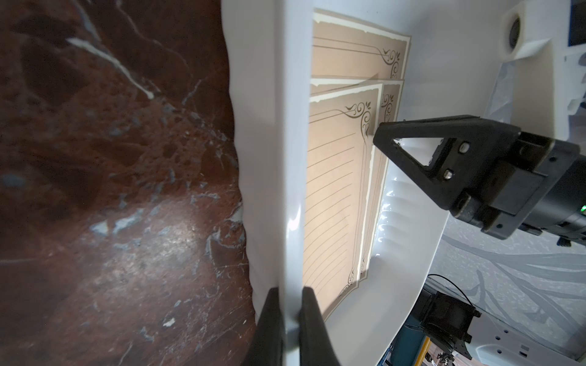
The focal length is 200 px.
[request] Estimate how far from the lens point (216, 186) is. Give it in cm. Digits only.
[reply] 11.9
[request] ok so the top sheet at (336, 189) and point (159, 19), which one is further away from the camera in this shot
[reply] top sheet at (336, 189)
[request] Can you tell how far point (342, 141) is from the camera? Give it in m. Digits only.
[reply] 0.168
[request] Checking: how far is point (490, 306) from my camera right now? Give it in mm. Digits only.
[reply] 657
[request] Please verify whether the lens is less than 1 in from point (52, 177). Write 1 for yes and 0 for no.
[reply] 0
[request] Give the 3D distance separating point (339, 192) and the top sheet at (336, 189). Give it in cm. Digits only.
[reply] 0.6
